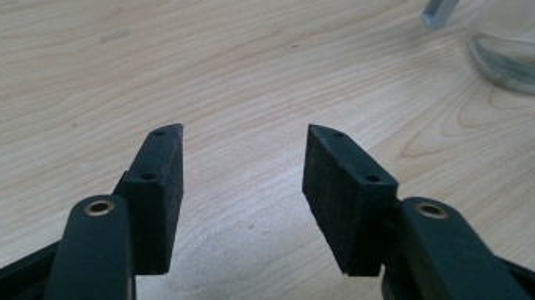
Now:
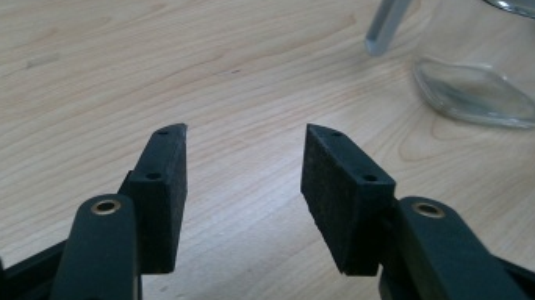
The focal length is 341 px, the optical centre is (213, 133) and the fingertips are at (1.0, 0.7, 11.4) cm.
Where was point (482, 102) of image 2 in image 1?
out of view
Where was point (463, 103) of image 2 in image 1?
[522, 75]
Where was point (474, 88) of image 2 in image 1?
[534, 60]
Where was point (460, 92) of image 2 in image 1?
[519, 65]
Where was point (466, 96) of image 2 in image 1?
[526, 68]
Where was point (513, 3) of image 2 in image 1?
out of view
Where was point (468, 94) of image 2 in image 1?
[528, 66]
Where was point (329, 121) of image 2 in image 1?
[387, 90]
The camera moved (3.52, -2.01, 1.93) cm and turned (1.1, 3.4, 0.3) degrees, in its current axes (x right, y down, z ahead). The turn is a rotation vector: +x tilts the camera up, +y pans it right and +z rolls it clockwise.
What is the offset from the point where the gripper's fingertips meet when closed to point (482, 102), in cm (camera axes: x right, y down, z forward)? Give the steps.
Match in image 1: out of view, so can't triangulate
Depth by eye ≈ 27.1 cm
Right of the camera ≈ 21.7 cm
Down from the camera ≈ -2.5 cm
Offset = (right, down, depth) - fingertips = (21.7, -2.5, 27.1) - (1.0, 0.7, 11.4) = (20.7, -3.2, 15.7) cm
Between the fingers? no
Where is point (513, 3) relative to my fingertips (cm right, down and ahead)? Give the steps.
Match in image 1: out of view, so can't triangulate
Depth by eye ≈ 22.7 cm
Right of the camera ≈ 20.2 cm
Down from the camera ≈ -8.7 cm
Offset = (right, down, depth) - fingertips = (20.2, -8.7, 22.7) - (1.0, 0.7, 11.4) = (19.2, -9.4, 11.3) cm
Between the fingers? no
